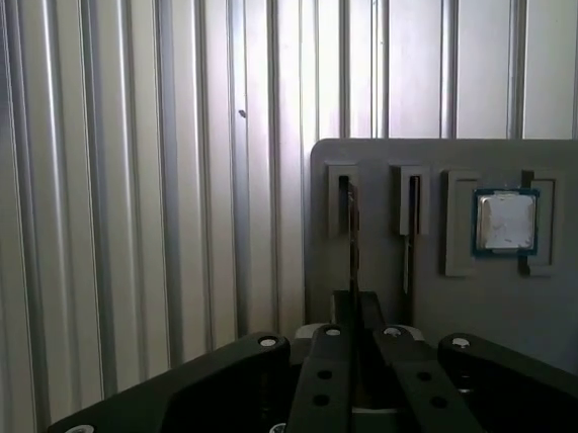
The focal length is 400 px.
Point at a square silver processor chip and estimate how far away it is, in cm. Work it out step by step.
Location: (504, 223)
Edge pixels: (477, 220), (535, 222)
Span in the image = √((535 - 477)² + (222 - 220)²) = 58 px
Physical span ≈ 3.2 cm
Distance = focal length · physical span / span in the image = 400 · 3.2 / 58 = 22.1 cm
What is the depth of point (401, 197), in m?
0.200
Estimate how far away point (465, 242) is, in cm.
21.5
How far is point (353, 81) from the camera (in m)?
0.223
